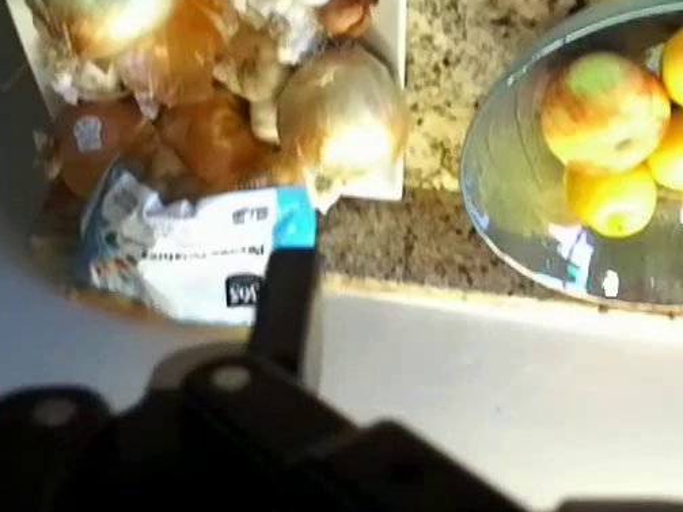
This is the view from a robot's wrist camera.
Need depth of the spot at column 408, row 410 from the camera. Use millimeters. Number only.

731

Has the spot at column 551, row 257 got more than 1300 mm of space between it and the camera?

no

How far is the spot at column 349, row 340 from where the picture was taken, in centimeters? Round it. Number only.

76

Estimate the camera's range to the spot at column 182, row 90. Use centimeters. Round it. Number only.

71

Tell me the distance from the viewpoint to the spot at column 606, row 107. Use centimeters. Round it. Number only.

62

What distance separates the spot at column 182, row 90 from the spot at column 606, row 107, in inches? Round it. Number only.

12

